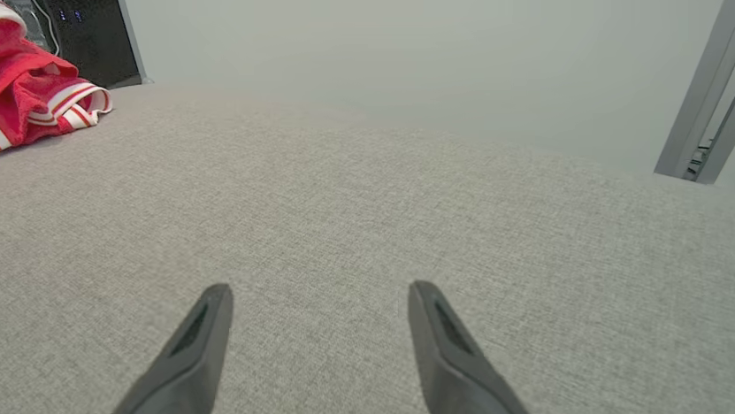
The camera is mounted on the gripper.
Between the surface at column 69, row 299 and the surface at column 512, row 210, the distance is 22.8 cm.
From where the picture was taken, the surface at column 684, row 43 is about 50.6 cm away.
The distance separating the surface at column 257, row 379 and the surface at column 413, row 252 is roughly 9.7 cm.
